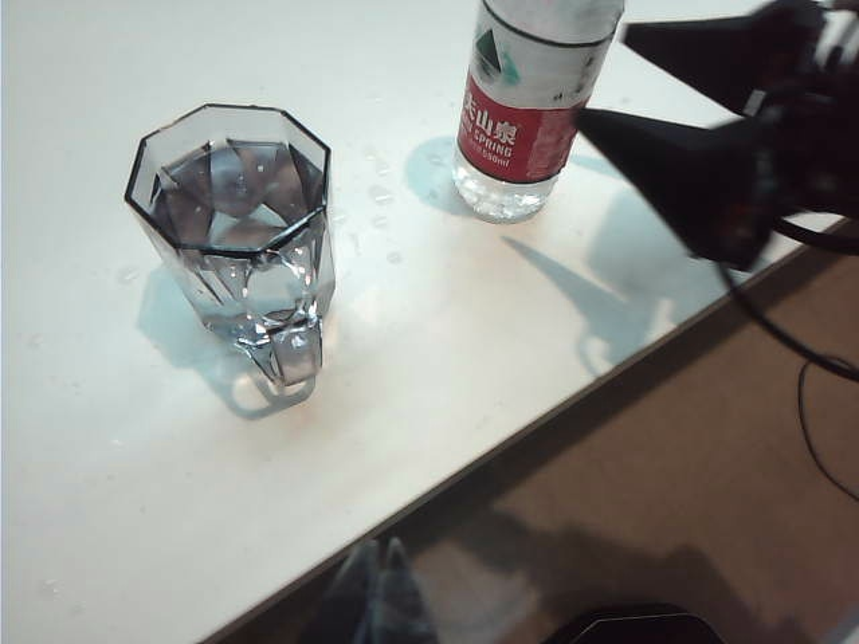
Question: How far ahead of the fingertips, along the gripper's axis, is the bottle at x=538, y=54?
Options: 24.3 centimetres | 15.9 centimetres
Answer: 24.3 centimetres

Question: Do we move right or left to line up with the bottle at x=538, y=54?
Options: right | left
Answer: right

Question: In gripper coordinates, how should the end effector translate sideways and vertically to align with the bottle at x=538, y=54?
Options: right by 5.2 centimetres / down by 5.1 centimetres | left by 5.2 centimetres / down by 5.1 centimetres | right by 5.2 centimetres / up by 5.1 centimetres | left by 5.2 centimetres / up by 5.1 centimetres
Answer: right by 5.2 centimetres / up by 5.1 centimetres

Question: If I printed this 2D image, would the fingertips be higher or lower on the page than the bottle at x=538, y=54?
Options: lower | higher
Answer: lower

